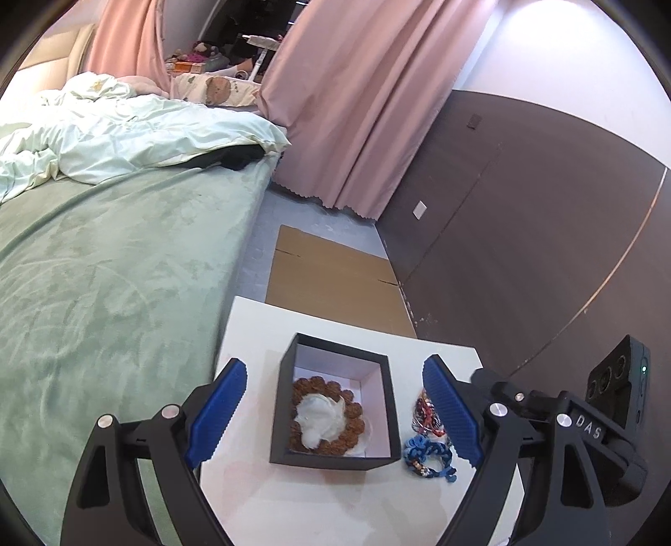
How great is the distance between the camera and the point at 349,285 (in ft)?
4.004

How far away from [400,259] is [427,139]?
851 millimetres

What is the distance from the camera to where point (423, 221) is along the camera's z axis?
1316mm

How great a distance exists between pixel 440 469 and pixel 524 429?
0.266m

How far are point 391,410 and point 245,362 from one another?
0.158m

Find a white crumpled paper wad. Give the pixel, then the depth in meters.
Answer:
(320, 418), 0.227 meters

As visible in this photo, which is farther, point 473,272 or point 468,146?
point 468,146

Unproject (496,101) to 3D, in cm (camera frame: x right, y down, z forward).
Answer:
(81.7, -94.5, 85.6)

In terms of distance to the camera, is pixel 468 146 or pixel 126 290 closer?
pixel 126 290

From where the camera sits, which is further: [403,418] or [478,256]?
[478,256]

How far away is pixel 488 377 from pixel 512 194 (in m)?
0.954

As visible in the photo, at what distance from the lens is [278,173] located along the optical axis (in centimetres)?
150.1

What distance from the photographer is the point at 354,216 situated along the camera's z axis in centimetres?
185.1

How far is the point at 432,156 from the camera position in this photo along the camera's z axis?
4.417 feet

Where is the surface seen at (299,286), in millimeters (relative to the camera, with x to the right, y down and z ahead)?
(-149, -6, 1070)

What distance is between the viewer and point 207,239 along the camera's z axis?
37.2 cm

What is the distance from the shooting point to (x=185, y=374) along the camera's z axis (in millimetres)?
218

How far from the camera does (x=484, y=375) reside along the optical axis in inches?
5.87
